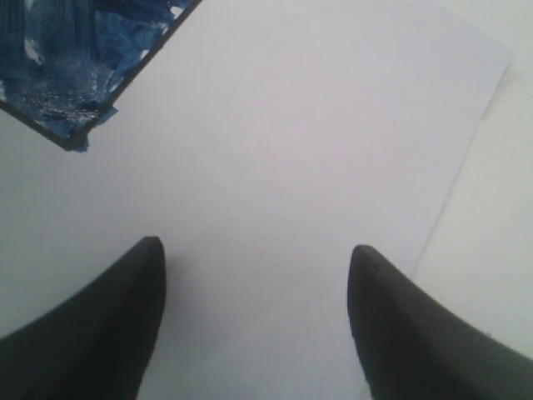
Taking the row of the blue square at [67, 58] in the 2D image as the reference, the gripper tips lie below it.
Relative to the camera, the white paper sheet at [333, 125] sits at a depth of 0.155 metres.
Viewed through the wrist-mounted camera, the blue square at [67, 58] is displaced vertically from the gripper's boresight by 0.061 metres up.
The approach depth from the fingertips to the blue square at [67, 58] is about 0.051 metres.
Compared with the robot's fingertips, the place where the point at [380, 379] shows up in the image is lower.
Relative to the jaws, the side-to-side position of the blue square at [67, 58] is 0.069 metres left.
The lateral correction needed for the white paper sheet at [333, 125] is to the right.
